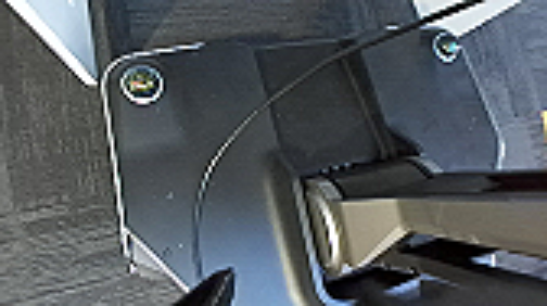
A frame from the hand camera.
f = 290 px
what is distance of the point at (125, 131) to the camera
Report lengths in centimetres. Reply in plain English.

The estimated depth of the point at (125, 131) from the camera is 38.7 centimetres.

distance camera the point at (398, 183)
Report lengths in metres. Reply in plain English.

From the lens, the point at (398, 183) is about 0.364 metres away.

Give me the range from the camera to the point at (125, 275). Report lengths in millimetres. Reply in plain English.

The z-distance from the camera to the point at (125, 275) is 614 millimetres.

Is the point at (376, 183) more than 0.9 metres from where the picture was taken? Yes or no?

no

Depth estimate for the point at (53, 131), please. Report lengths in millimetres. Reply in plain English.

From the lens, the point at (53, 131) is about 612 millimetres away.

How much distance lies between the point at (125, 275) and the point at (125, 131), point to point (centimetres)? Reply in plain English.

The direct distance between the point at (125, 275) and the point at (125, 131) works out to 37.8 centimetres.

